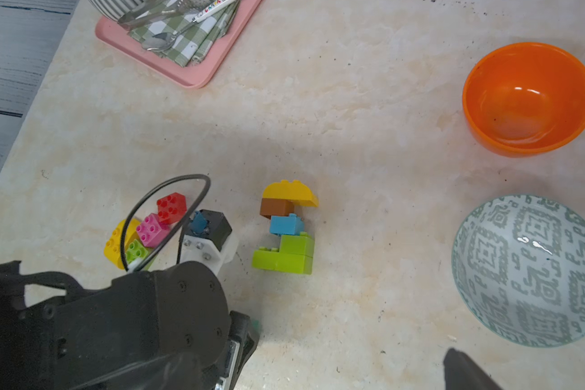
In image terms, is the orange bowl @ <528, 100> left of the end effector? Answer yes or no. no
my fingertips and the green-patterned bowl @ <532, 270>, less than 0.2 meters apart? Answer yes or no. no
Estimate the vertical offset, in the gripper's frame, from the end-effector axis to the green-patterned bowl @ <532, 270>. 103 millimeters down
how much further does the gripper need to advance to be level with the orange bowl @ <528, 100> approx. 258 millimeters
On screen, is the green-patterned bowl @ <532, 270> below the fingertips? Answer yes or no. no
